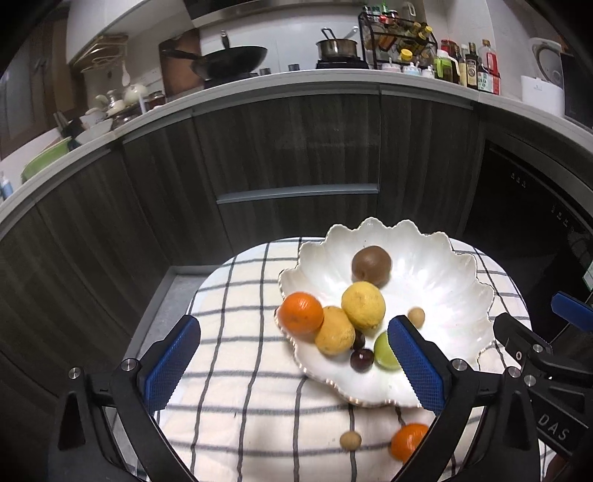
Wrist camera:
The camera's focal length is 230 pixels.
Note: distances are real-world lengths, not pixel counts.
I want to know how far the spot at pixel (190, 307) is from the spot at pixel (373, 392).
approximately 30.2 cm
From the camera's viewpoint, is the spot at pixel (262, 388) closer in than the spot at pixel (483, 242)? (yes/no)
yes
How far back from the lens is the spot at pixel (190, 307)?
approximately 34.6 cm
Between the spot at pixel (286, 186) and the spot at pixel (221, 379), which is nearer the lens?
the spot at pixel (221, 379)
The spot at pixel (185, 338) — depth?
approximately 8.7 cm
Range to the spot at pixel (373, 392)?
approximately 20.1 cm
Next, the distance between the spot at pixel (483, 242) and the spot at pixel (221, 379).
approximately 90.3 cm
